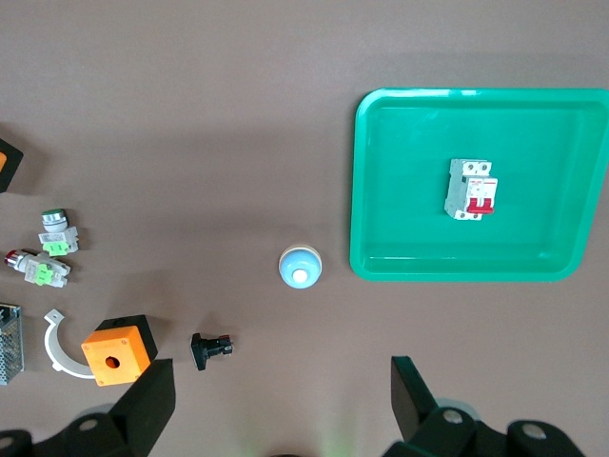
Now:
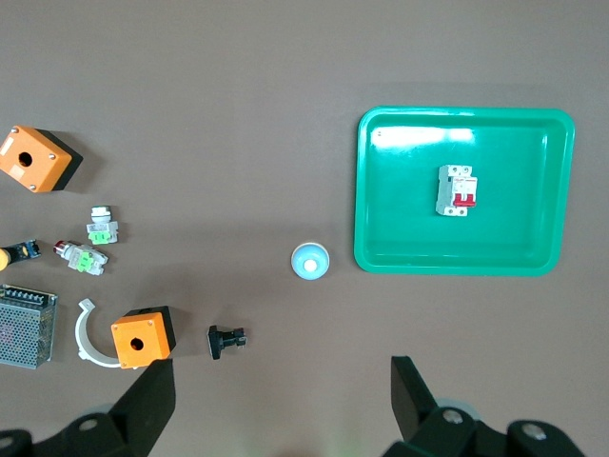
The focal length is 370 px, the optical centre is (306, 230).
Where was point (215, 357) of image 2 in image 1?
[200, 368]
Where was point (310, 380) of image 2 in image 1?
[303, 384]
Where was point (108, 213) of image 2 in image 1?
[62, 220]
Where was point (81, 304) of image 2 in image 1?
[47, 317]
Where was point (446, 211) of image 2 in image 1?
[458, 215]
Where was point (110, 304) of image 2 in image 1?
[81, 313]
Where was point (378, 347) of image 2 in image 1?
[375, 352]
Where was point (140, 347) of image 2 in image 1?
[116, 364]
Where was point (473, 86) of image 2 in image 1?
[499, 57]
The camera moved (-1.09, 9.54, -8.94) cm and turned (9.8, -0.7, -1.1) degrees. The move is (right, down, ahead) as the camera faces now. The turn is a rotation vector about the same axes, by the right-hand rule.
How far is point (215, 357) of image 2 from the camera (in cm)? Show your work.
In image 1: (200, 368)
Lens distortion: small
With the camera's turn undone = (200, 368) rotated by (-9.8, 0.7, 1.1) degrees = (193, 443)
Disparity in y = 443 - 357 = 86 px
Pixels from centre = 443 - 230 = 213 px
Depth = (focal length * move down - pixels from centre * move ahead) / disparity = (370 * 9.54 - 213 * (-8.94)) / 86 = (3529.8 - (-1904.22)) / 86 = 5434.02 / 86 = 63.2 cm
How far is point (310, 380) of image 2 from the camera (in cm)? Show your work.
In image 1: (303, 384)
Lens distortion: small
With the camera's turn undone = (303, 384) rotated by (-9.8, 0.7, 1.1) degrees = (304, 465)
Disparity in y = 465 - 380 = 85 px
Pixels from centre = 465 - 230 = 235 px
Depth = (focal length * move down - pixels from centre * move ahead) / disparity = (370 * 9.54 - 235 * (-8.94)) / 85 = (3529.8 - (-2100.9)) / 85 = 5630.7 / 85 = 66.2 cm
